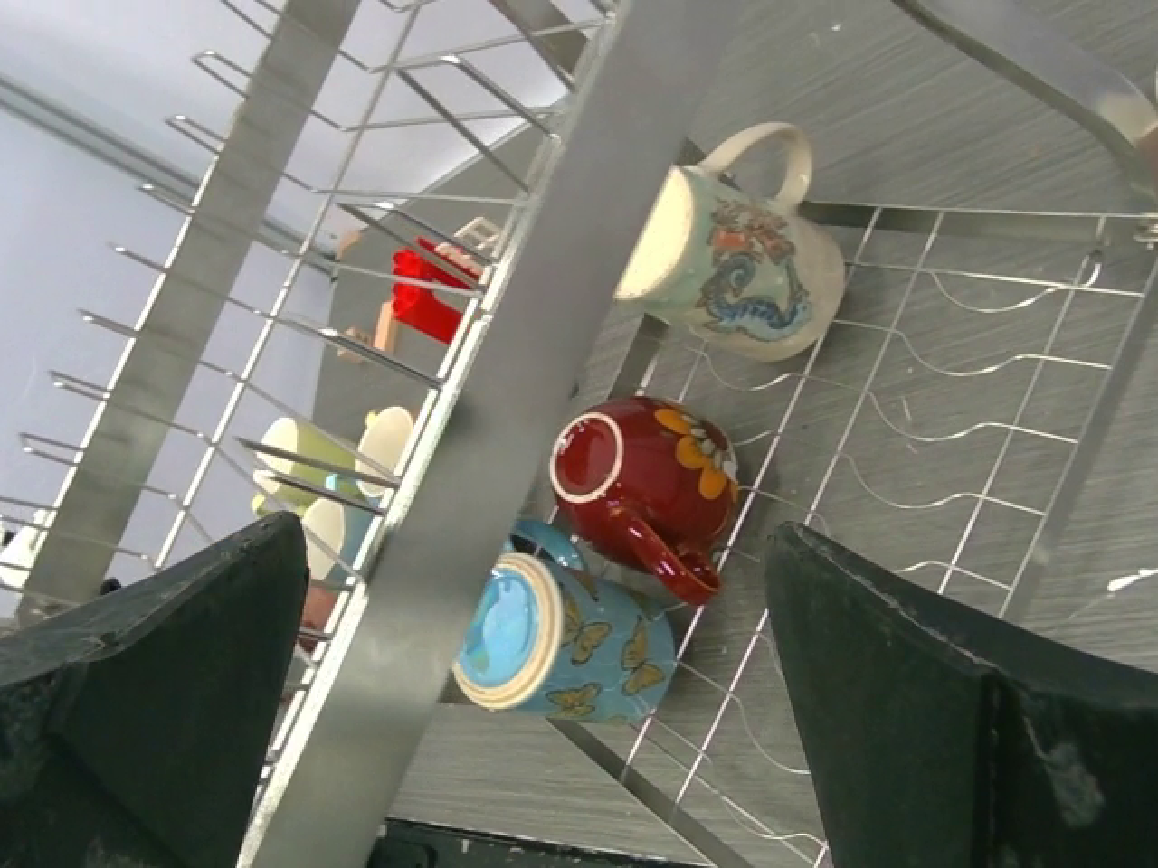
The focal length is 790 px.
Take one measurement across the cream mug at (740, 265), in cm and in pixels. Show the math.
True span ≈ 13.9 cm
Edge pixels: (707, 339), (802, 132)
Apparent span = √((802 − 707)² + (339 − 132)²) = 228 px
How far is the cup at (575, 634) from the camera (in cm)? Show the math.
True span ≈ 7.7 cm
Edge pixels: (545, 715), (596, 579)
Apparent span = √((596 − 545)² + (715 − 579)²) = 145 px
Depth = focal length × true span / apparent span = 790 × 7.7 / 145 = 42.0 cm
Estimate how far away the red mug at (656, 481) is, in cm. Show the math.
True span ≈ 9.9 cm
Edge pixels: (613, 559), (693, 415)
Apparent span = √((693 − 613)² + (559 − 415)²) = 165 px
Depth = focal length × true span / apparent span = 790 × 9.9 / 165 = 47.4 cm
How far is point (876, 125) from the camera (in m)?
0.548
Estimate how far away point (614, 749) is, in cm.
54.4
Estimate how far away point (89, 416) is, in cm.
87.8
